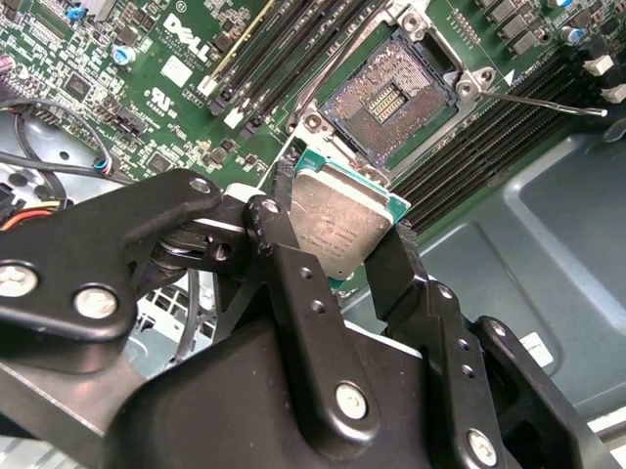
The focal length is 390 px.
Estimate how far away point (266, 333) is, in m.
0.076
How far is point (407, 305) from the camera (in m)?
0.120
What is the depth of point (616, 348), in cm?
14.4
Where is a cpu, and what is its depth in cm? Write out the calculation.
Position in the image: (342, 219)
Opposite edges: (293, 178), (373, 247)
Size in the image = √((373 - 293)² + (247 - 178)²) = 106 px
True size ≈ 4.1 cm
Depth = focal length × true size / size in the image = 390 × 4.1 / 106 = 15.1 cm
